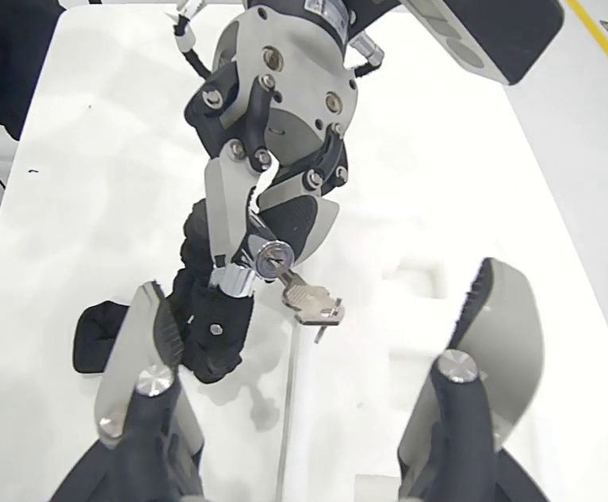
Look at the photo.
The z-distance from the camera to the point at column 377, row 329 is 313 mm.
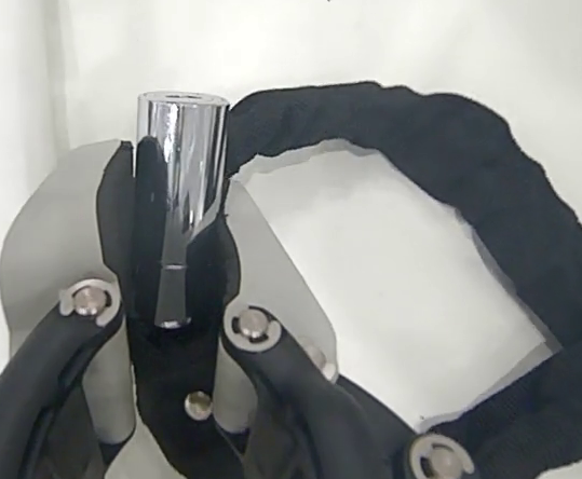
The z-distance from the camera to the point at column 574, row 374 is 167 mm.
